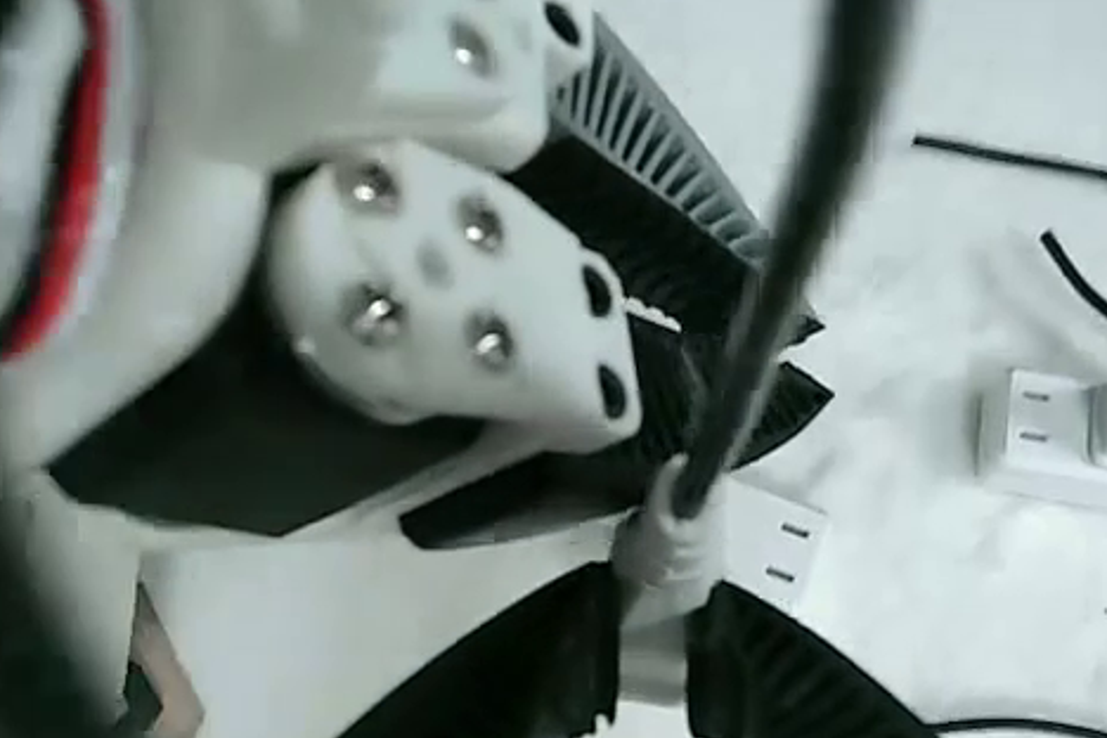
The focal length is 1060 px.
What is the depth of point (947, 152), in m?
0.311
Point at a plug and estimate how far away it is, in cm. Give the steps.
Position in the image: (1032, 417)
Edge pixels: (1079, 502), (1098, 388)
Span in the image = sqrt((1098 - 1079)**2 + (502 - 388)**2) = 116 px
True span ~ 3.0 cm
Depth = focal length * true span / span in the image = 1060 * 3.0 / 116 = 27.4 cm
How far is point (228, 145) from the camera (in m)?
0.074
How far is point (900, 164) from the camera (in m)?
0.308
